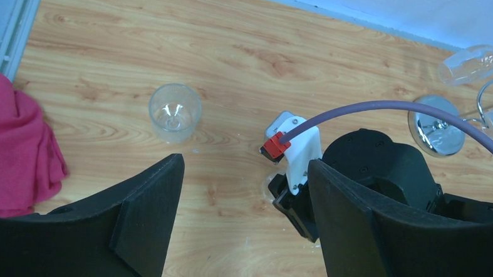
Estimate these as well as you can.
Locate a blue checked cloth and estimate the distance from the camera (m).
not in view
